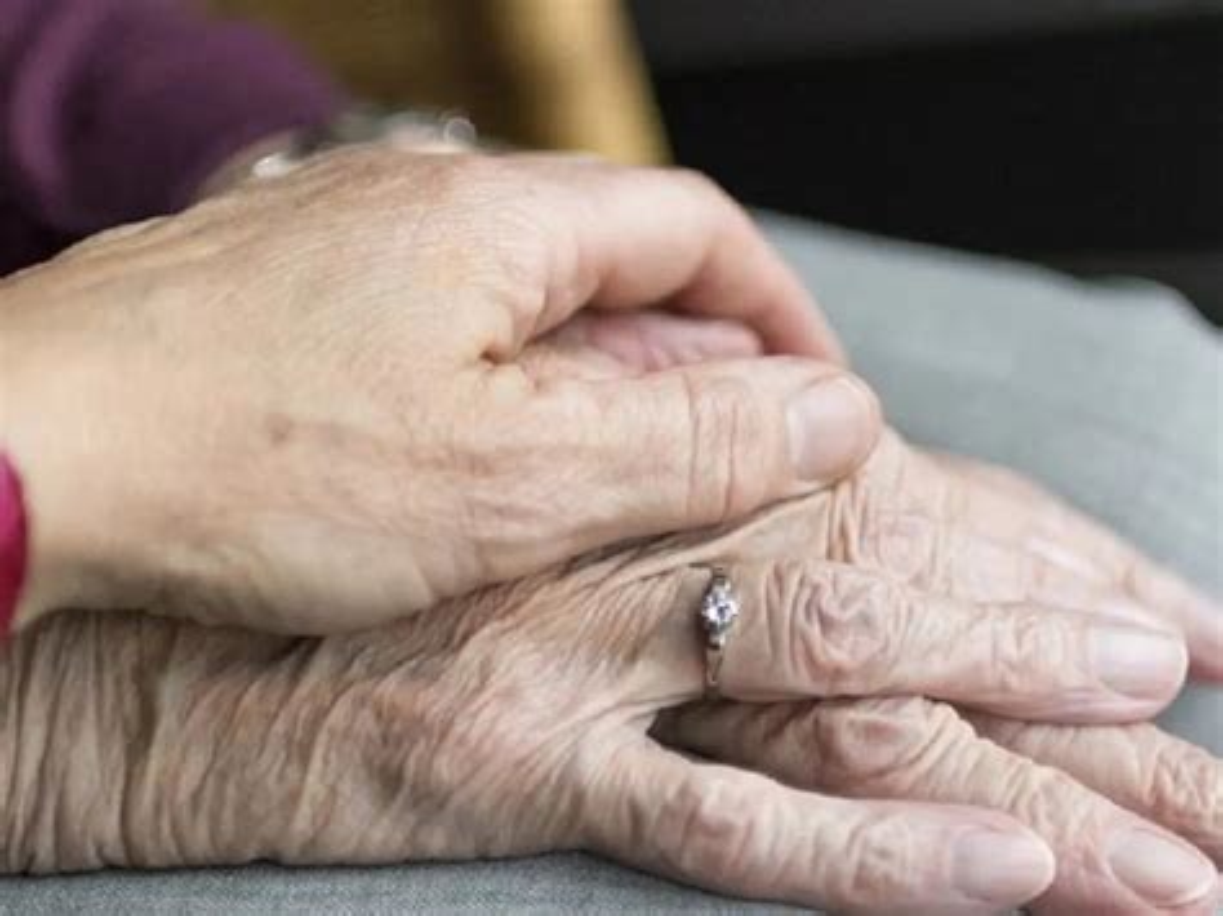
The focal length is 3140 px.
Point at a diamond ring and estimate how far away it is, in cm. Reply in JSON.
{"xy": [715, 625], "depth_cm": 43.7}
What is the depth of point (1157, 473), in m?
0.530
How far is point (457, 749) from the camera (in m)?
0.428
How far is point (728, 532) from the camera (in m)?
0.455
